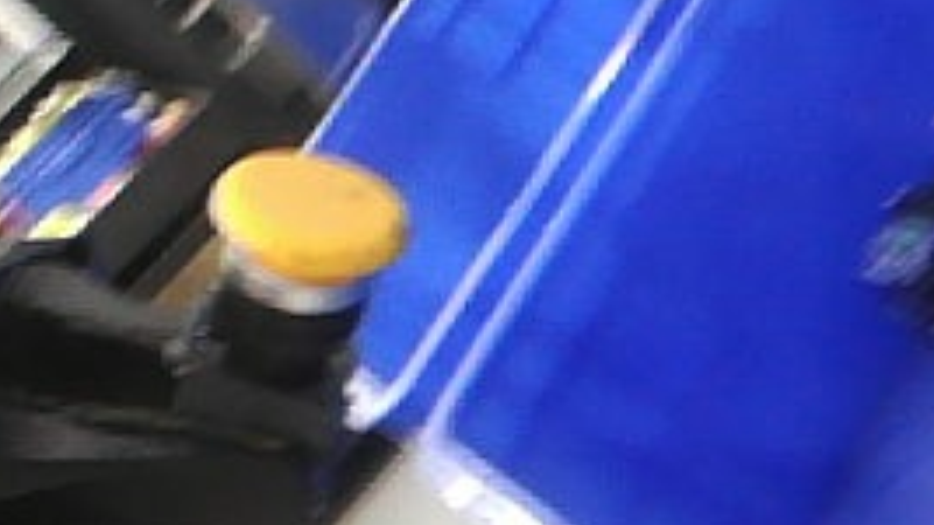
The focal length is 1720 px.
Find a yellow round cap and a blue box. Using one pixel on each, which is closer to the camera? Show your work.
Yellow round cap: pixel (320, 222), depth: about 32.5 cm
Blue box: pixel (477, 99), depth: about 112.1 cm
Depths: 32.5 < 112.1
Closer to the camera: yellow round cap
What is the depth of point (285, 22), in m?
1.112
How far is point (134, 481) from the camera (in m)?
0.335
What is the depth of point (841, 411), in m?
0.695
